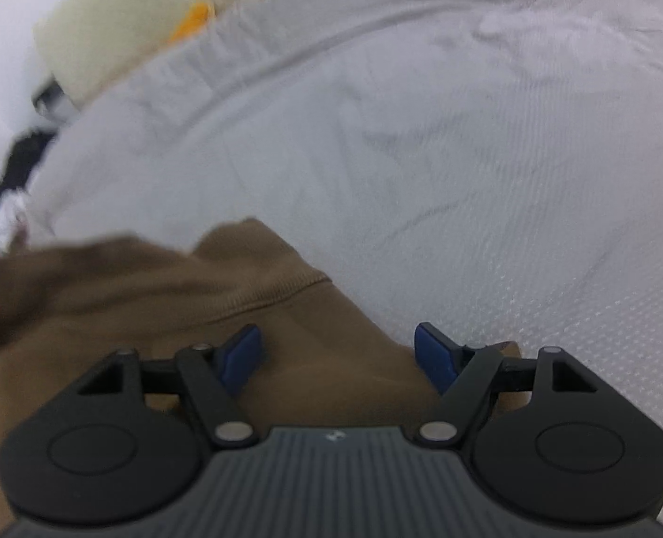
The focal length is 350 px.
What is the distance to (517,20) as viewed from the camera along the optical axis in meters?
0.365

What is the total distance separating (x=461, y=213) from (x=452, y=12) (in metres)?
0.425

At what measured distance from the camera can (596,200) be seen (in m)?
0.181

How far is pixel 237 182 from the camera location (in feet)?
1.236

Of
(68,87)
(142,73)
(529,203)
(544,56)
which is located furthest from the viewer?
(68,87)

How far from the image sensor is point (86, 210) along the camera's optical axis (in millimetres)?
567

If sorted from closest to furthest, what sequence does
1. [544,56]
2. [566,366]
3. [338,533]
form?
[338,533] → [566,366] → [544,56]

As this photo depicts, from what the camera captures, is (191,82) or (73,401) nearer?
(73,401)

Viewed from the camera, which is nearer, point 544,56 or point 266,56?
point 544,56

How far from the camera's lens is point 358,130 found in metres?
0.328

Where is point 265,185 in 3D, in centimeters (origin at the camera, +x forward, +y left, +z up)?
(34.6, 6.8, 8.5)

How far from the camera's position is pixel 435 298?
20.1 cm

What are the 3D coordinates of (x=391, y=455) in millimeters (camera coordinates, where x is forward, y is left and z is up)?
(54, -10, -33)

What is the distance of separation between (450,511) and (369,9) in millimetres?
597

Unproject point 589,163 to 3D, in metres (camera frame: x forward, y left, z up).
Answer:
(0.198, -0.193, 0.076)

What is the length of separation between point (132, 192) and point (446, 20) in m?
0.594

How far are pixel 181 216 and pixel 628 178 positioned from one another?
0.461 m

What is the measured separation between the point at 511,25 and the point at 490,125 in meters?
0.280

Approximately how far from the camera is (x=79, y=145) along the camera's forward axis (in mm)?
630

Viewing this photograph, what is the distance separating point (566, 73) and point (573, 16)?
9.62 inches

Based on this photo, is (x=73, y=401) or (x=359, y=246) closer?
(x=73, y=401)

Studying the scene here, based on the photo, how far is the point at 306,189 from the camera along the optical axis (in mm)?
311

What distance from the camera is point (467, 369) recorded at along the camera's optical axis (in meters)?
0.079
